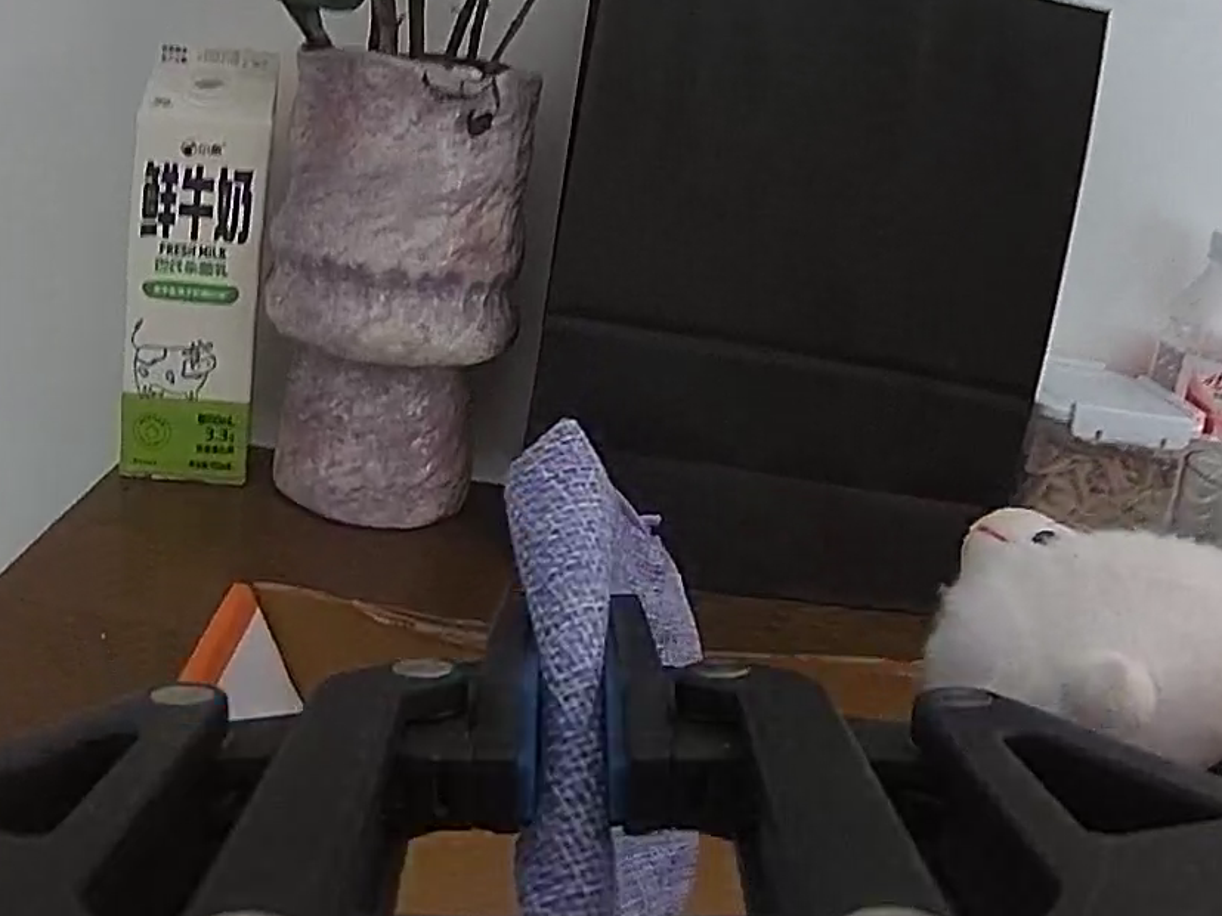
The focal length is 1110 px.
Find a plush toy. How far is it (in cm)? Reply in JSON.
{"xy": [1173, 659], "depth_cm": 16.7}
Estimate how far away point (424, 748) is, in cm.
9.5
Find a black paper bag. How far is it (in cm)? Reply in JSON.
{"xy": [804, 275], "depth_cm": 53.3}
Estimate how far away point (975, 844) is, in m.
0.07
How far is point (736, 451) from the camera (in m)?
0.55
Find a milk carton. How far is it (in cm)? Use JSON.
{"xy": [191, 275], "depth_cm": 55.6}
